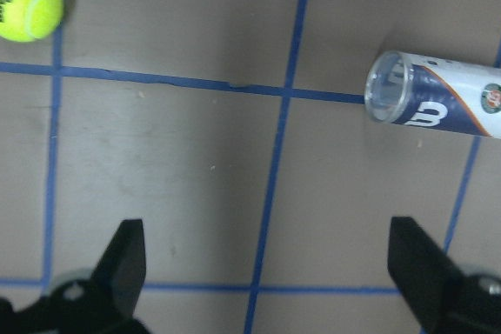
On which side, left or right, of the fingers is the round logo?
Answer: Right, no doubt.
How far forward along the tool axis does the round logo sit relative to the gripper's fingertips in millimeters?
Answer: Estimated 252 millimetres.
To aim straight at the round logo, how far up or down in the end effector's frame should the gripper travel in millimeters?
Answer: Roughly 23 millimetres up.
